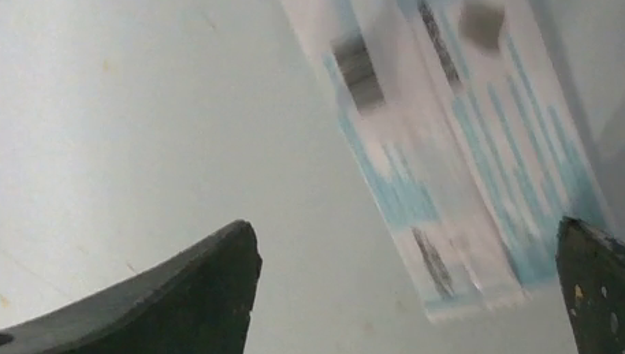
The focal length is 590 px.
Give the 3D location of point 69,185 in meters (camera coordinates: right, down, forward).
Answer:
(-0.094, 0.003, 0.251)

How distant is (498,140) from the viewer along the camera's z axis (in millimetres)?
147

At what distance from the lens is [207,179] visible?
20.8 cm

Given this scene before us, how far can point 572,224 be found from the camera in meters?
0.136

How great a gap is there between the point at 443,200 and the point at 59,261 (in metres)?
0.181

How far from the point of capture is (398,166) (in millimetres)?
165

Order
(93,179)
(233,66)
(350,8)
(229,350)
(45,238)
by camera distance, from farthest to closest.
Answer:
(45,238) → (93,179) → (233,66) → (350,8) → (229,350)

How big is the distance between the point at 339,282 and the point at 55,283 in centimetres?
14.7

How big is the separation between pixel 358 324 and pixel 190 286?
90 mm

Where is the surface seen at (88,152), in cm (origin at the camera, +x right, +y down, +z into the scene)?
(-8.3, -1.0, 23.9)

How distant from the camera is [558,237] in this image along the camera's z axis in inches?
5.64

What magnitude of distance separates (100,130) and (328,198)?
0.327 feet

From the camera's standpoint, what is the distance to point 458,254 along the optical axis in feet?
0.530

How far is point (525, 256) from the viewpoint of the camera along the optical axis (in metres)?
0.150

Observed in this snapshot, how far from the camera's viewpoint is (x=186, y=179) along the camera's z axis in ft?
0.700

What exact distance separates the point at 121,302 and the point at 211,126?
0.108 metres

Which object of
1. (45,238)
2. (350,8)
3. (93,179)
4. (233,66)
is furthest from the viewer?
(45,238)

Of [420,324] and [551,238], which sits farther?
[420,324]

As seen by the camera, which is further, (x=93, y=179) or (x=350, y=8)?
(x=93, y=179)

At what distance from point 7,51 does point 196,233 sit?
109 mm

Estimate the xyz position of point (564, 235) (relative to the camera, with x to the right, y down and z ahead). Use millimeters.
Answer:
(63, 15, 140)

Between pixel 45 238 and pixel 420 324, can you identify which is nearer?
pixel 420 324

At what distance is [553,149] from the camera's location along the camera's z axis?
139 mm
